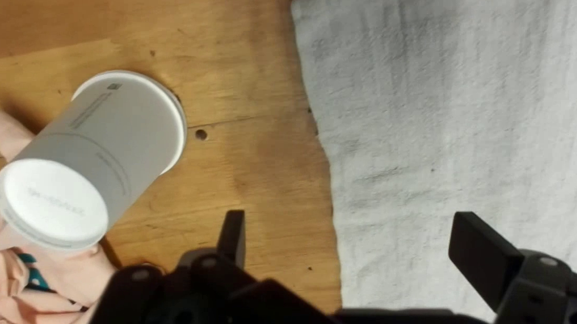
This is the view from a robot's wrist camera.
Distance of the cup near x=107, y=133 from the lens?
22.3 centimetres
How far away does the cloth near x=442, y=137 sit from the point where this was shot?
30.5 centimetres
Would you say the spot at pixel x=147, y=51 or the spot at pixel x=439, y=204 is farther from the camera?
the spot at pixel x=439, y=204
